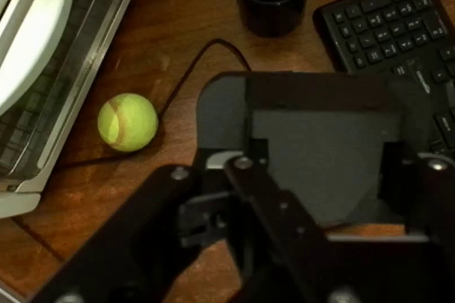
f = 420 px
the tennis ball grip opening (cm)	6.3
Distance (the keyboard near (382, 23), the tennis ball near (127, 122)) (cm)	29.9
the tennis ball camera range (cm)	43.3
